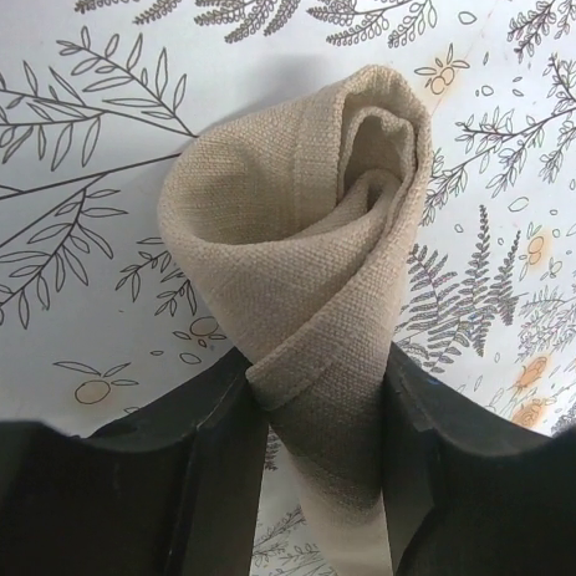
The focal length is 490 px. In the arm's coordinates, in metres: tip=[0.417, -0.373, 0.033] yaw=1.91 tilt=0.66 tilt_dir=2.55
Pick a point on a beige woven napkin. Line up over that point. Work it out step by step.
Beige woven napkin: pixel (290, 208)
Spot straight below the gripper: (303, 325)
Offset right in the image ~ -0.010 m
Offset up in the image ~ 0.046 m
Image right, in the arm's axes = (cos(yaw), sin(yaw)) = (cos(1.91), sin(1.91)) = (-0.333, 0.943)
Image up, in the arm's axes = (-sin(yaw), cos(yaw)) = (-0.943, -0.333)
Move = offset right * image right + offset up * image up = -0.010 * (-0.333, 0.943) + 0.046 * (-0.943, -0.333) = (-0.040, -0.025) m
Goal = tip + move = (0.417, -0.373) + (-0.040, -0.025) = (0.377, -0.398) m
Length of the move = sqrt((-0.040)**2 + (-0.025)**2) = 0.047 m
Already lined up (within 0.02 m)? 0.047 >= 0.02, so no
